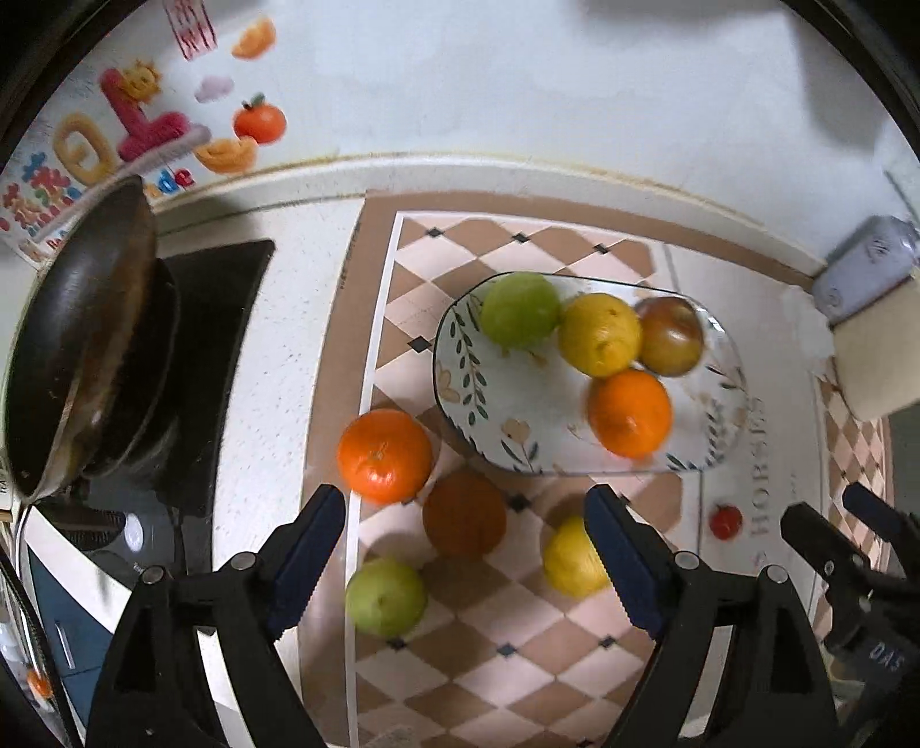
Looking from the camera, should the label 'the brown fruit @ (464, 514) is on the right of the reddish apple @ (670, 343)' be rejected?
yes
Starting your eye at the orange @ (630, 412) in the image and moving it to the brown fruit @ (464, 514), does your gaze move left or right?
left
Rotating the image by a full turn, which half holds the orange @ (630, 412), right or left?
right
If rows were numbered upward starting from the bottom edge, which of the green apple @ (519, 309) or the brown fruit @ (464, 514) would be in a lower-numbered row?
the brown fruit
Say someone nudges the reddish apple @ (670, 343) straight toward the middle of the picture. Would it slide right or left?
left
